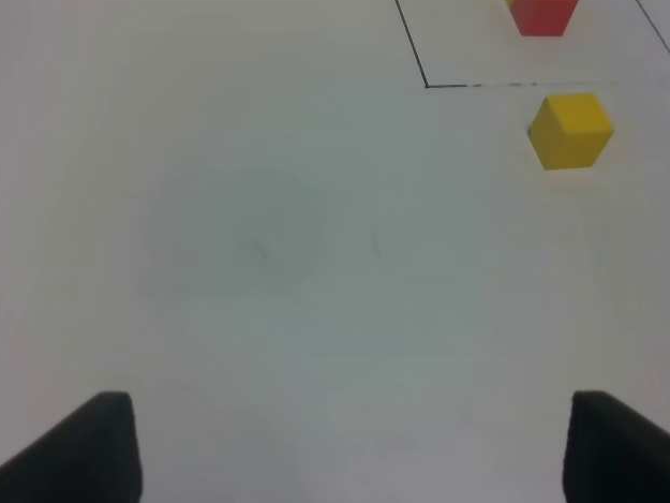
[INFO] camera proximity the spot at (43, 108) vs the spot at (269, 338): spot at (269, 338)
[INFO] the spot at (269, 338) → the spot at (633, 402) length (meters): 0.22
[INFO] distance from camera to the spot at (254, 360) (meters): 0.38
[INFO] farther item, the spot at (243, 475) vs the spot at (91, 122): spot at (91, 122)
